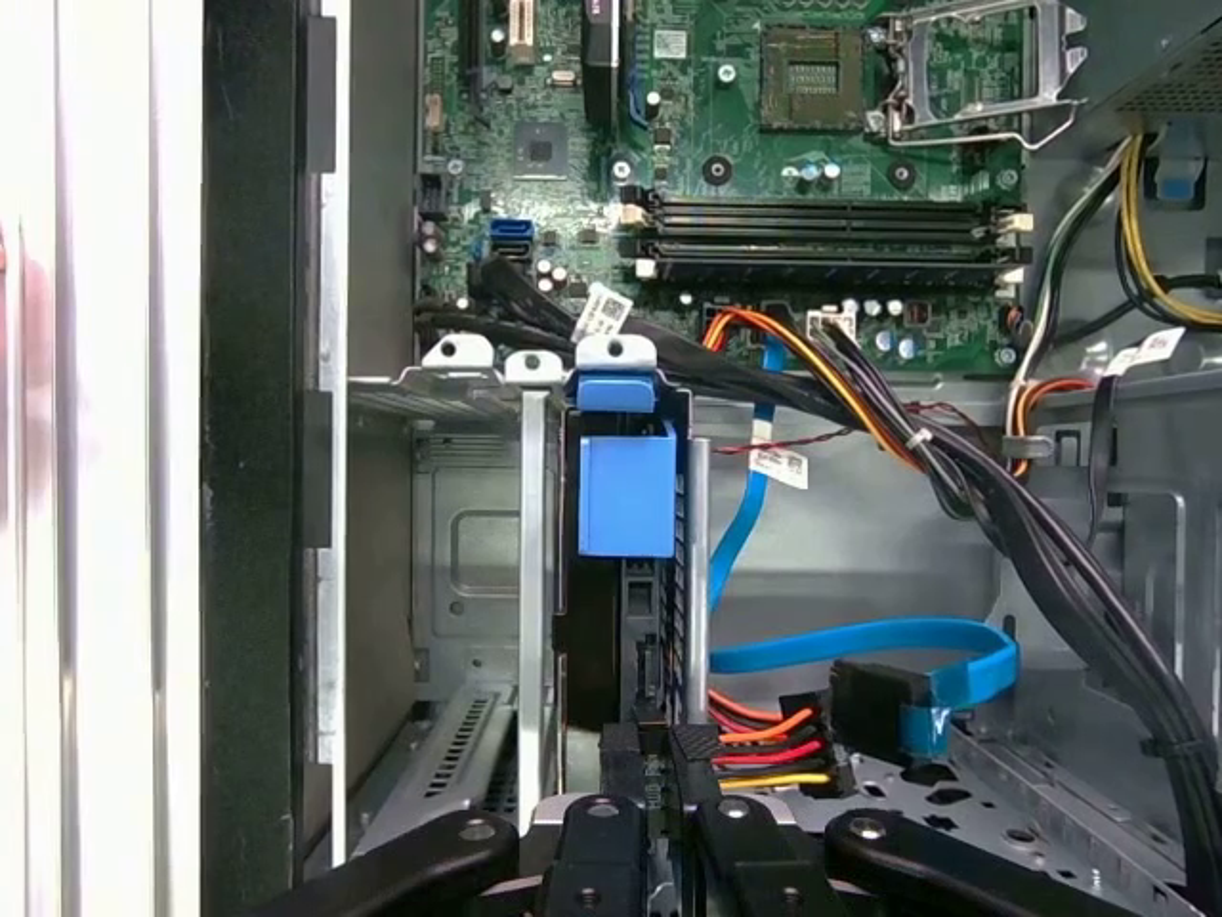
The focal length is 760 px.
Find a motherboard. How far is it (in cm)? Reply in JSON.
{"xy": [690, 157], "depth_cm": 30.7}
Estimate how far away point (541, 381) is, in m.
0.164
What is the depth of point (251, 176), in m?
0.148
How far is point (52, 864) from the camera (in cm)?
32.4
